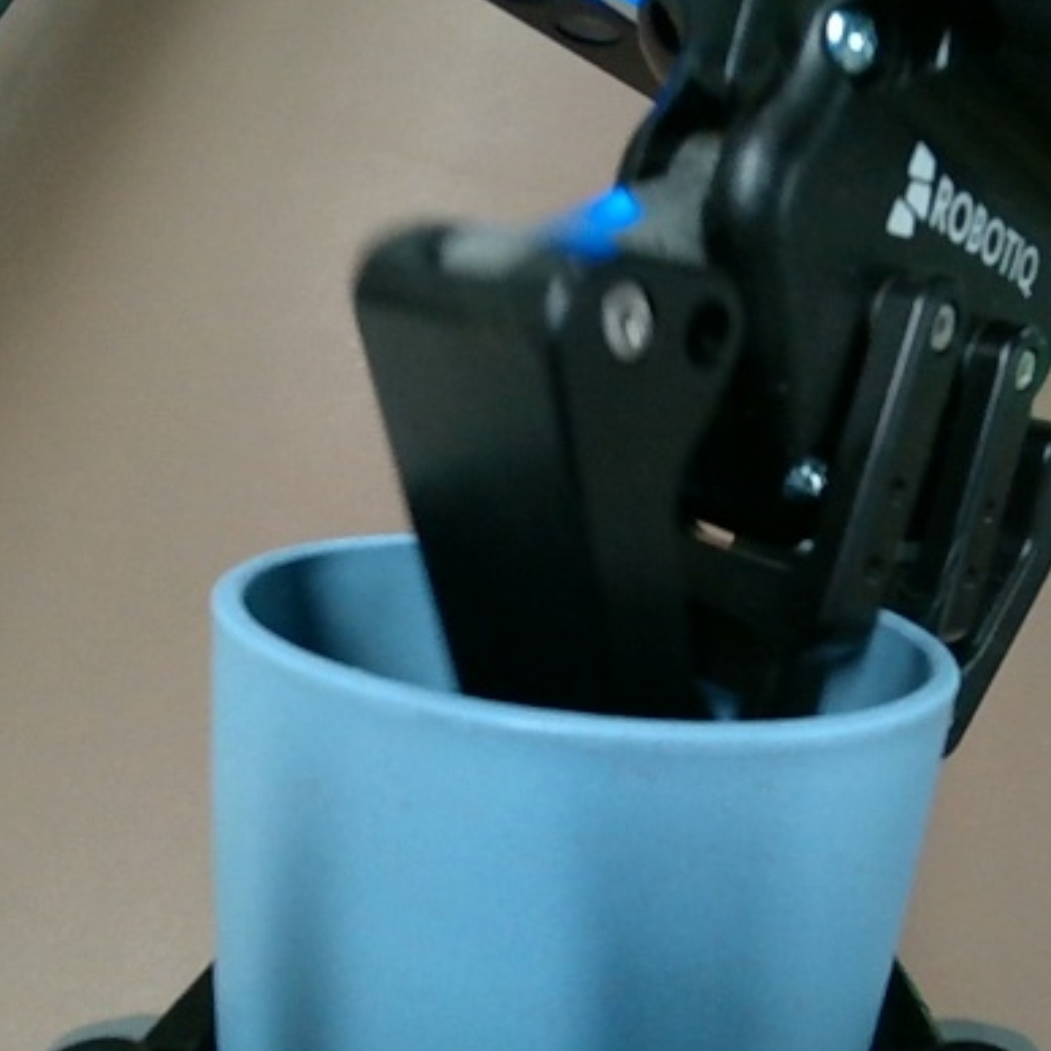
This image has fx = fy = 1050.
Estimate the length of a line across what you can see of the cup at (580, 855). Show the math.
True size: about 6.5 cm
Endpoints: (215, 855), (916, 855)
Size in pixels = 916 - 215 = 701 px
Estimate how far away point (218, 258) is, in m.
0.72
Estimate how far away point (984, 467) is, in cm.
14.2
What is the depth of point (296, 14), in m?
0.85
